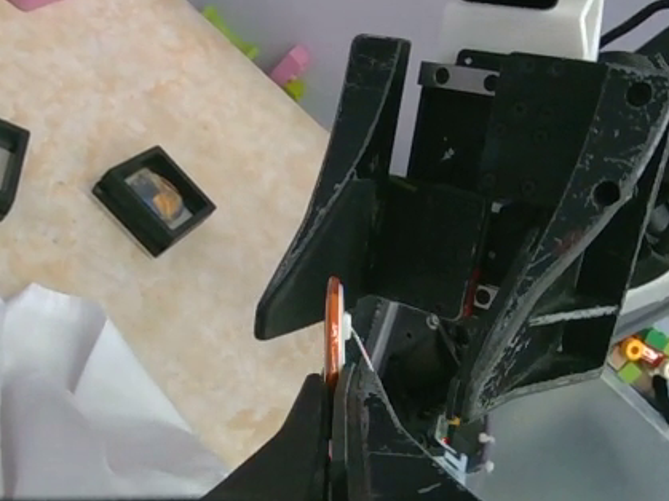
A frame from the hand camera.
depth of pixel column 288, row 112
Roughly is fine.

Approximately 0.75 m.

depth of pixel column 583, row 284
Roughly is fine.

Approximately 0.23 m.

depth of pixel column 302, row 104
Roughly is fine.

Approximately 0.85 m.

depth of pixel column 37, row 139
Roughly is fine.

Approximately 0.51 m.

depth of pixel column 578, row 495
Roughly is fine.

Approximately 0.71 m.

